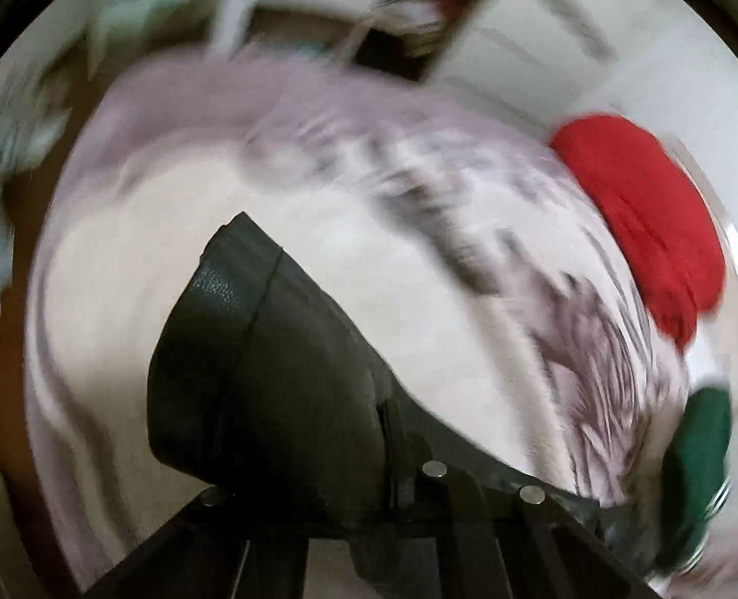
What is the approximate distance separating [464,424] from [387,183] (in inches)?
9.49

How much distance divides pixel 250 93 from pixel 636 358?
2.482ft

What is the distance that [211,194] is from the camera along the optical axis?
21.9cm

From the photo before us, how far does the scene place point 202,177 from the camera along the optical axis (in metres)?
0.224

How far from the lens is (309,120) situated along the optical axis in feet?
1.092

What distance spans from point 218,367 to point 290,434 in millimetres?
23

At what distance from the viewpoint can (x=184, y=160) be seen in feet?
0.741

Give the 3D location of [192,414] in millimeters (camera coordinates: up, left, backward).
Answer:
(-25, 40, -60)

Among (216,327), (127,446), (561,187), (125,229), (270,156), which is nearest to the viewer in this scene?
(216,327)

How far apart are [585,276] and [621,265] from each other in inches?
11.35

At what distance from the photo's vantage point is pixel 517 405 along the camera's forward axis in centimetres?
23.1

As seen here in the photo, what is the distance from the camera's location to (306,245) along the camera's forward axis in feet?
0.756

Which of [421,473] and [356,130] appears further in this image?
[356,130]

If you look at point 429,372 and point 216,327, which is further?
point 429,372

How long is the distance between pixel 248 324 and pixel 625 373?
564 mm

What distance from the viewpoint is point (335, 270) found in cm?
22.9

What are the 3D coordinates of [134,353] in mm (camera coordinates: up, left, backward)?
(-28, 133, -143)

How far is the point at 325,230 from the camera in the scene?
9.70 inches

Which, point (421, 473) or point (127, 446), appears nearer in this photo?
point (421, 473)

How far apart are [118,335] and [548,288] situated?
44.5 centimetres

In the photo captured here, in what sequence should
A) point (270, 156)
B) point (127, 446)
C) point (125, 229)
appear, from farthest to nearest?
point (270, 156) > point (125, 229) > point (127, 446)

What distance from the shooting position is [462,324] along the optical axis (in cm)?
25.0

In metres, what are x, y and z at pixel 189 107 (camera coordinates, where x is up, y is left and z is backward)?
(0.223, 0.200, -0.269)
